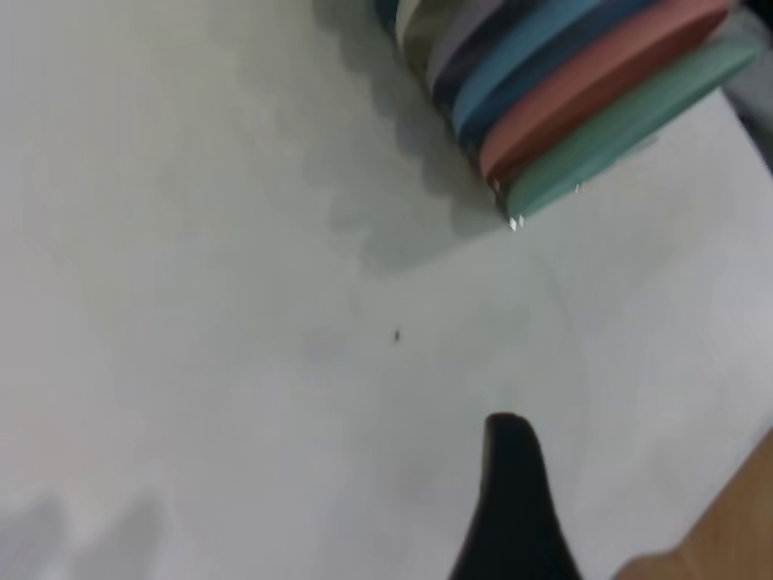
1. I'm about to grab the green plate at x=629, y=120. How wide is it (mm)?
32 mm.
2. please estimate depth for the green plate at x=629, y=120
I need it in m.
0.456 m.
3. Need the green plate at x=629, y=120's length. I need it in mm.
190 mm.
